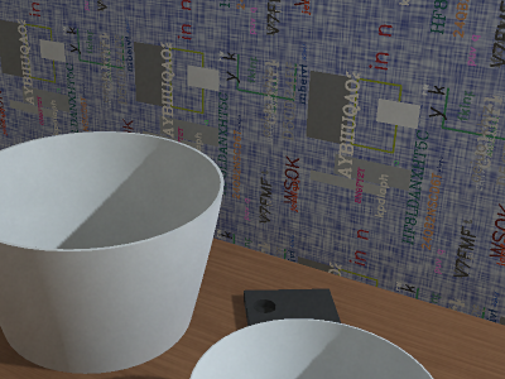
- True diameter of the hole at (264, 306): 21 millimetres
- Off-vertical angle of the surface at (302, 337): 7 deg
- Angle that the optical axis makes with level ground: 26 deg
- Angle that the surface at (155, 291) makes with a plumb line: 12 deg
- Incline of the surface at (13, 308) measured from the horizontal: 78 deg
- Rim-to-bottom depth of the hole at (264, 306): 8 millimetres
